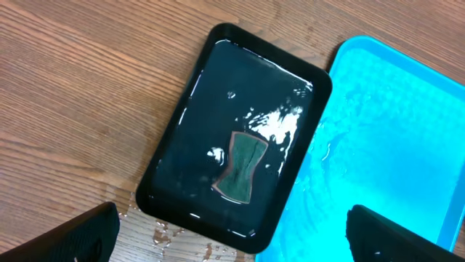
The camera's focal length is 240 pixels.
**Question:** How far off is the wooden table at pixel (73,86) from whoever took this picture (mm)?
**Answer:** Roughly 323 mm.

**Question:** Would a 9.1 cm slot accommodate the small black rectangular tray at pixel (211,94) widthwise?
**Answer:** no

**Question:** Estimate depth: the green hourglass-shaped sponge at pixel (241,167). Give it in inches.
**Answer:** 12.8 in.

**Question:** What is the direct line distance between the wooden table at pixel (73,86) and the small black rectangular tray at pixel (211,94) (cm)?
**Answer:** Around 19.0 cm.

